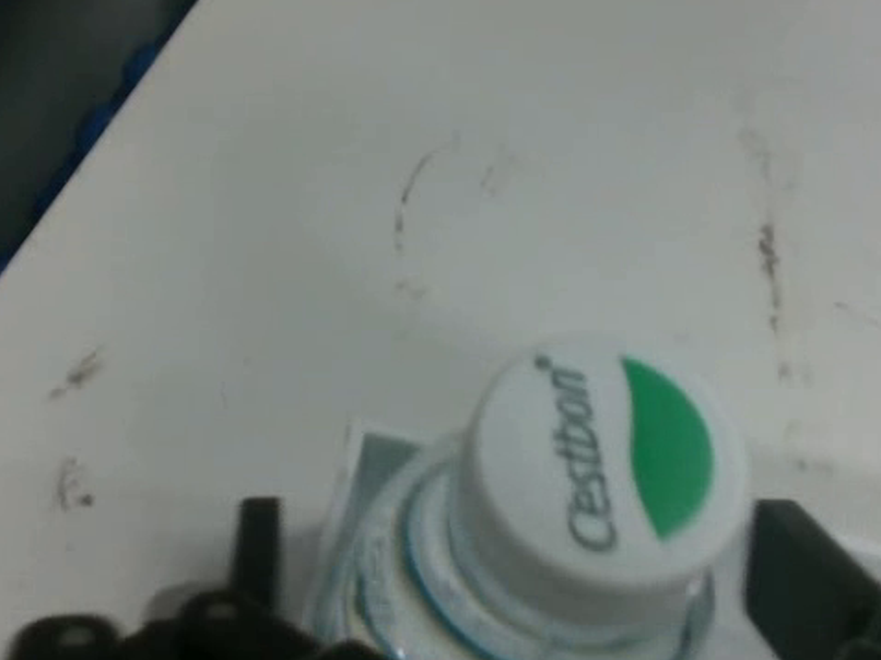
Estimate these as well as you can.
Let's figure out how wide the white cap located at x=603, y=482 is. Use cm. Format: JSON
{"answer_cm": 3.1}

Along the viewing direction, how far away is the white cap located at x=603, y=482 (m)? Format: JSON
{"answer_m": 0.127}

